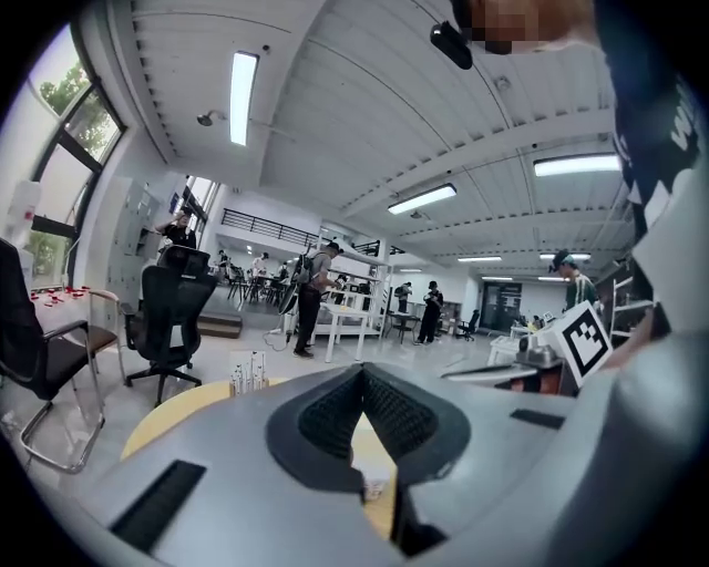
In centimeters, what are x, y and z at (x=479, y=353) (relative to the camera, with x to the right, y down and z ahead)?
(299.8, 174.4, 338.0)

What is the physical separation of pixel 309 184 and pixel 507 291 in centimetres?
650.4

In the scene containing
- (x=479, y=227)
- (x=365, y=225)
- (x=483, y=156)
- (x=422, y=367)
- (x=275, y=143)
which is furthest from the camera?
(x=365, y=225)

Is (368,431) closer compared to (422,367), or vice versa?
(368,431)

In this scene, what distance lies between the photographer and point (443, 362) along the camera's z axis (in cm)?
278.7

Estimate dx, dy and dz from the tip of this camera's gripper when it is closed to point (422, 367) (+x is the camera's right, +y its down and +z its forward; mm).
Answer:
(1095, 1361, 2409)

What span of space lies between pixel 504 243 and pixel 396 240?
2.933 meters

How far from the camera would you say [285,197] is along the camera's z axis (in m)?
3.095

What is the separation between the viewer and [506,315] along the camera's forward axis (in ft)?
14.235

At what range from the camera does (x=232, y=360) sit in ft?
1.050

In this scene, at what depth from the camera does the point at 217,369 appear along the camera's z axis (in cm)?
136.9

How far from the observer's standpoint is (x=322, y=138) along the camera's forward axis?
5.869 ft

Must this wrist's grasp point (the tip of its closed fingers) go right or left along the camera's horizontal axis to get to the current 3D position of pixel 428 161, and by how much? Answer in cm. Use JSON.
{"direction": "right", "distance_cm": 95.6}

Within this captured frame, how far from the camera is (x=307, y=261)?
2.232 m

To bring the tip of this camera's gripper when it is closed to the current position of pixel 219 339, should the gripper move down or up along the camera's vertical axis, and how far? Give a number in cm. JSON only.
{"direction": "down", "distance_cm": 80.3}

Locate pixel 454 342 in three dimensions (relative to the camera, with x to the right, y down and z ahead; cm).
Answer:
(285.5, 175.0, 431.3)

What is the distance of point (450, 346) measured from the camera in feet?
12.882

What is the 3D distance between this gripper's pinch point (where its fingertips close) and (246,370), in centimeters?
39.6

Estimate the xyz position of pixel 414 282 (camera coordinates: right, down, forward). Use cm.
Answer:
(189.8, 0.5, 527.6)

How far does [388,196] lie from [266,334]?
322.2cm

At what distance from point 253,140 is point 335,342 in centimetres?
355.9

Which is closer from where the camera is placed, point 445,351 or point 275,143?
point 275,143

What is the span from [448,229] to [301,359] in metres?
4.004

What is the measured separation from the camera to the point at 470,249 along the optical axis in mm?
4433

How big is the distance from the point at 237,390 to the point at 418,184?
308.8 cm

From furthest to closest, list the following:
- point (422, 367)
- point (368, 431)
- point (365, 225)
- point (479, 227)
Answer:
point (365, 225) > point (479, 227) > point (422, 367) > point (368, 431)

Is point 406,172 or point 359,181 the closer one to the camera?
point 406,172
